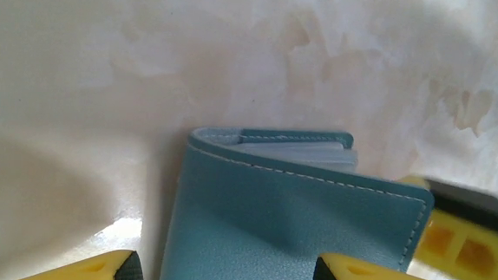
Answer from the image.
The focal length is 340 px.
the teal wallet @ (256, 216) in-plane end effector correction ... 8 mm to the right, 9 mm up
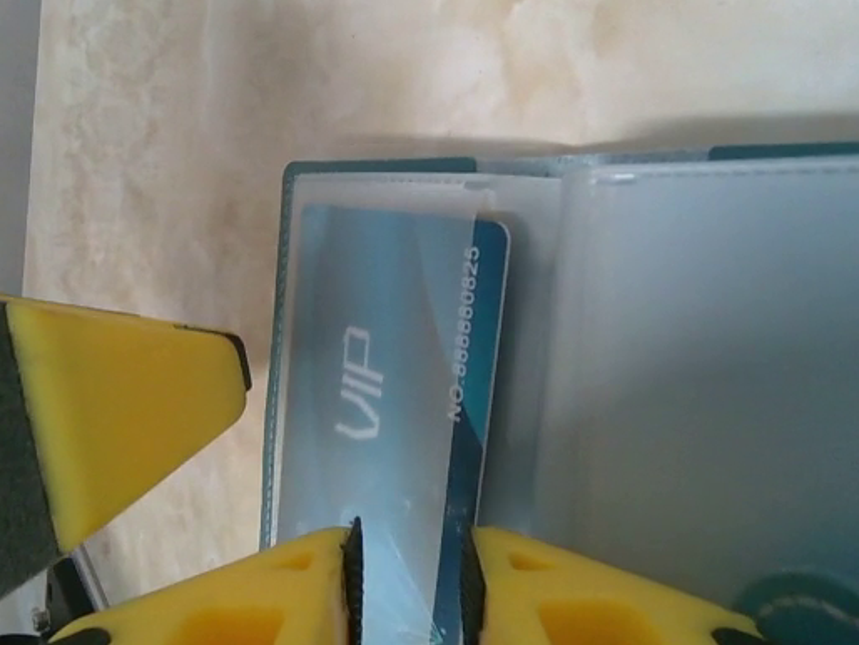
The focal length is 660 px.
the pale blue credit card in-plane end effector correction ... 2 mm to the left, 28 mm up
